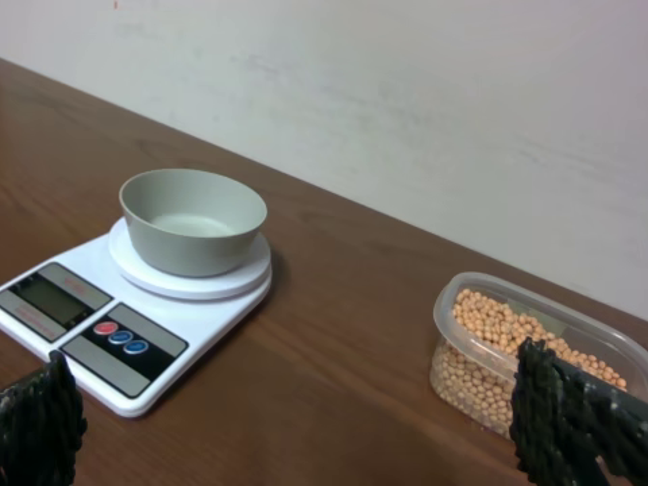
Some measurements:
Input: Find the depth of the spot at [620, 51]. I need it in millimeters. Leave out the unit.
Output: 498
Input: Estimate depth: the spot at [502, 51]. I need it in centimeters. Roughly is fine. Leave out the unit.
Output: 53
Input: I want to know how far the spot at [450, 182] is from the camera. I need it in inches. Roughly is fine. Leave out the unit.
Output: 24
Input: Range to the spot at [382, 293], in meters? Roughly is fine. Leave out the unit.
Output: 0.46
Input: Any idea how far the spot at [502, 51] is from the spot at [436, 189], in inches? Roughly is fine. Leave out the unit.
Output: 7
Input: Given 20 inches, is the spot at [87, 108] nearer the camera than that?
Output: Nope.
